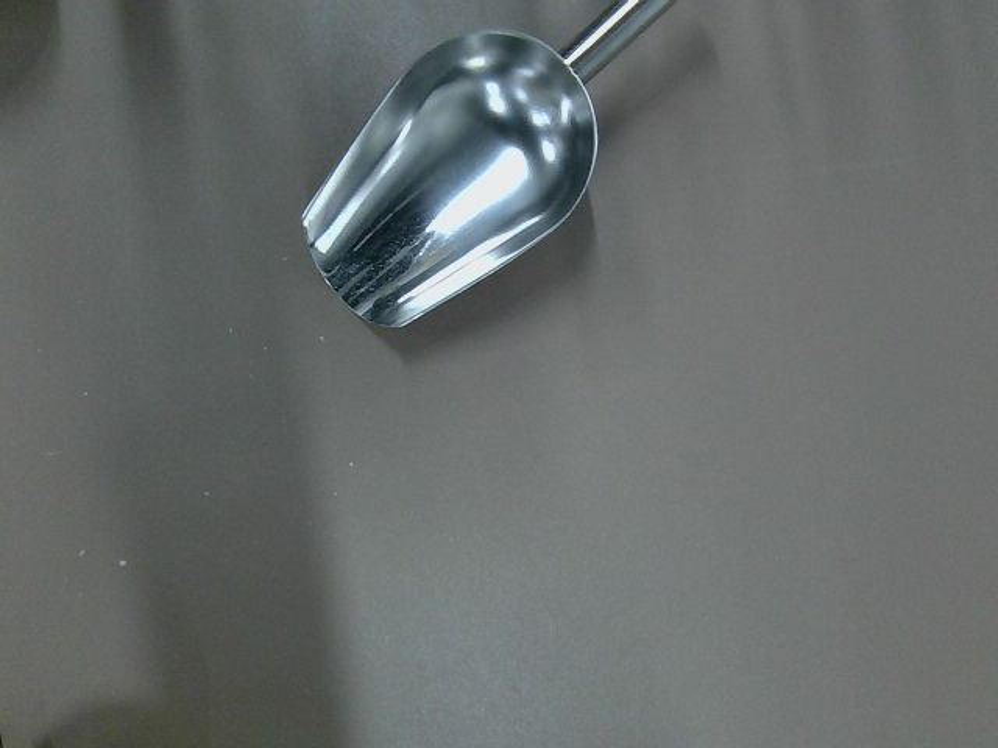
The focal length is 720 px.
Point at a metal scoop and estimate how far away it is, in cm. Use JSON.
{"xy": [459, 173], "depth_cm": 32.7}
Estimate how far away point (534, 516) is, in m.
0.358
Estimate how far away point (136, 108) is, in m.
0.349
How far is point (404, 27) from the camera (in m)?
0.358
